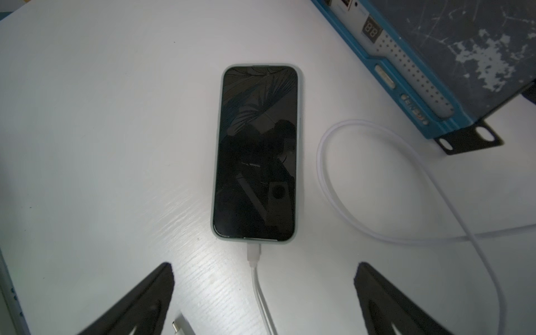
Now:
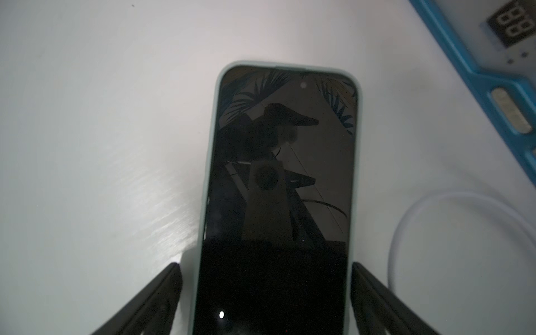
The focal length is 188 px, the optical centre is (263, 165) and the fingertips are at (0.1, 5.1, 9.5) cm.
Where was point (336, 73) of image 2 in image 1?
[287, 66]
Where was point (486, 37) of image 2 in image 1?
[365, 39]
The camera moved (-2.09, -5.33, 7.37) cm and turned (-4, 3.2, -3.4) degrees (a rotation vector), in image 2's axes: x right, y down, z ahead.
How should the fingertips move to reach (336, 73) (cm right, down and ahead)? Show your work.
Match in image 1: (287, 66)
Lens distortion: small
With the camera's turn undone = (287, 66) rotated by (4, -3.2, 3.4) degrees = (284, 51)
Disparity in x = 284 − 336 = -52 px
Pixels from centre = 284 − 263 = 21 px
Depth = (focal length × move right − pixels from centre × move ahead) ÷ disparity = (188 × (-2.09) − 21 × 7.37) ÷ (-52) = (-392.92 − 154.77) ÷ (-52) = -547.69 ÷ (-52) = 10.5 cm
Right of the camera ≈ 4.1 cm
Down from the camera ≈ -4.8 cm
From the fingertips = (right, down, depth) − fingertips = (4.1, -4.8, 10.5) − (0.1, 5.1, 9.5) = (4.0, -9.9, 1.0) cm
Would the fingertips close on that exact spot? no
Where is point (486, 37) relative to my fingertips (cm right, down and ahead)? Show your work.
Match in image 1: (365, 39)
Lens distortion: small
With the camera's turn undone = (365, 39) rotated by (4, -3.2, 3.4) degrees = (364, 29)
Disparity in x = 364 − 486 = -122 px
Pixels from centre = 364 − 263 = 101 px
Depth = (focal length × move right − pixels from centre × move ahead) ÷ disparity = (188 × (-2.09) − 101 × 7.37) ÷ (-122) = (-392.92 − 744.37) ÷ (-122) = -1137.29 ÷ (-122) = 9.3 cm
Right of the camera ≈ 11.1 cm
Down from the camera ≈ -5.9 cm
From the fingertips = (right, down, depth) − fingertips = (11.1, -5.9, 9.3) − (0.1, 5.1, 9.5) = (11.0, -11.0, -0.2) cm
Would the fingertips close on that exact spot? no
